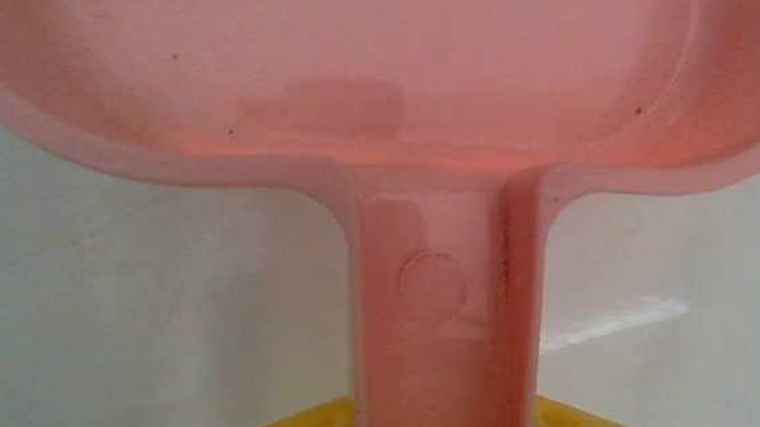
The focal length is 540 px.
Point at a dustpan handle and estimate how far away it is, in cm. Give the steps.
Location: (447, 252)
Opposite edges: (353, 362), (535, 362)
Size in pixels = 535 − 353 = 182 px
Real size ≈ 2.5 cm
Distance = focal length × real size ÷ size in pixels = 540 × 2.5 ÷ 182 = 7.4 cm
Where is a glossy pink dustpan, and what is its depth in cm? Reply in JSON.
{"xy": [449, 69], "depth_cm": 11.2}
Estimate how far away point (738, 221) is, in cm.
13.3
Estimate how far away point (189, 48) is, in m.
0.103
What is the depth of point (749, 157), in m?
0.080
